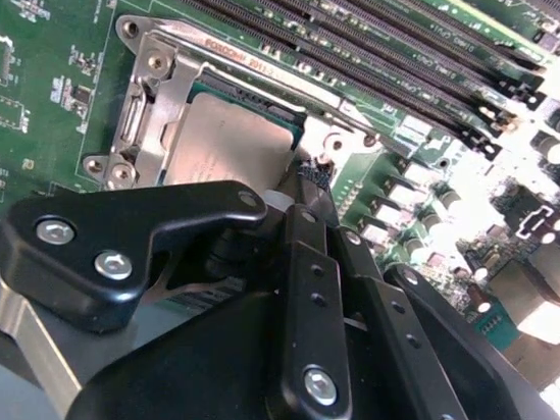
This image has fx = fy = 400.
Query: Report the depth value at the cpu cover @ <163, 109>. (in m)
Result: 0.143 meters
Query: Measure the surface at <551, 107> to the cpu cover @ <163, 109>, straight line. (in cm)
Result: 13.0 centimeters
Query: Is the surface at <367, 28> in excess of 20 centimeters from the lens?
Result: No
